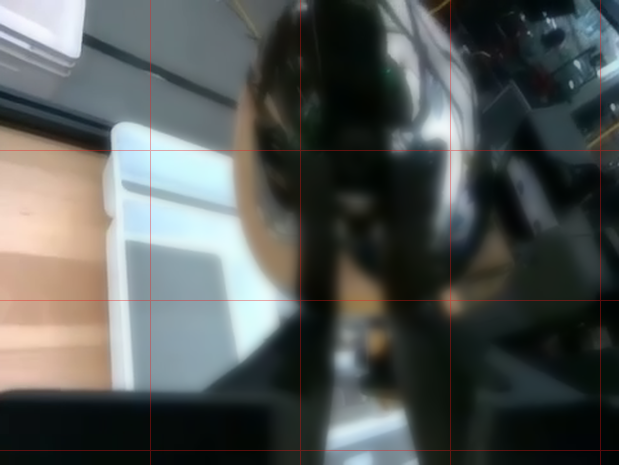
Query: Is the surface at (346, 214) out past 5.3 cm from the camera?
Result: Yes.
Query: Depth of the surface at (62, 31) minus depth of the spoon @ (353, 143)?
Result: 99.8 cm.
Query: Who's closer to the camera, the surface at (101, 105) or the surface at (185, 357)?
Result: The surface at (185, 357).
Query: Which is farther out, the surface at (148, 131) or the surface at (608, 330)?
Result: The surface at (148, 131).
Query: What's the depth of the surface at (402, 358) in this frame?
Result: 8.5 cm.
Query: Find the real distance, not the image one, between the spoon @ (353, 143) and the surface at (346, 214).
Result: 1.5 cm.
